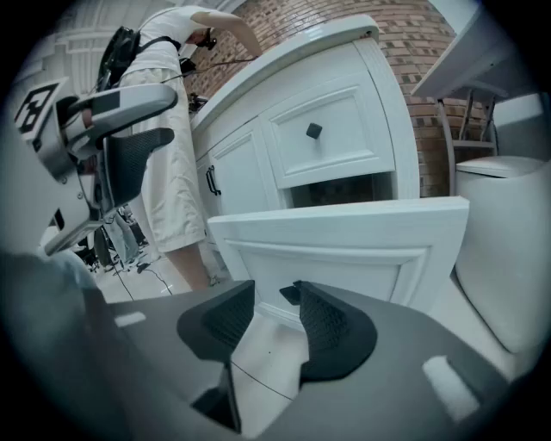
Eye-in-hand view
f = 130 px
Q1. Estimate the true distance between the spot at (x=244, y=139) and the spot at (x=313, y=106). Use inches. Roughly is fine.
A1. 9in.

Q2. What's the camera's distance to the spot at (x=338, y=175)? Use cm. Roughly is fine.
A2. 26cm.

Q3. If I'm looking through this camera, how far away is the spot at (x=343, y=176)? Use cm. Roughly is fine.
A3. 26cm.

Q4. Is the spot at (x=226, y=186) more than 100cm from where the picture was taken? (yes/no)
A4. No.

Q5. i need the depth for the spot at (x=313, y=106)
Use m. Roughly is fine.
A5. 0.23m.

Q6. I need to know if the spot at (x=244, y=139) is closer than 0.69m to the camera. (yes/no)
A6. Yes.

